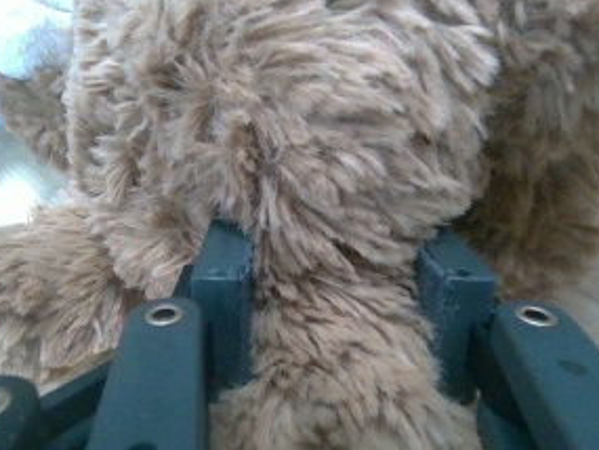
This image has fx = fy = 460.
dist the spot at (331, 289) to the spot at (32, 312), in inches? 2.6 inches
Has the spot at (246, 341) got more than 4.6 inches of space between it and the camera? (Y/N) N
What's the as-the-crow-flies distance from the spot at (396, 251) to the spot at (53, 266), in inches? 3.1 inches
Is the distance from the camera to the spot at (53, 266) greater than the distance to the spot at (331, 289)? (Y/N) Y
What's the camera's distance to the spot at (32, 312), in inches? 3.8 inches
What distance separates the spot at (158, 55) from the camera, in inches? 3.2 inches
Any idea how far the spot at (257, 318) is from the spot at (158, 55), in inches? 2.0 inches
Depth reading at the spot at (257, 318), in inches? 3.1 inches
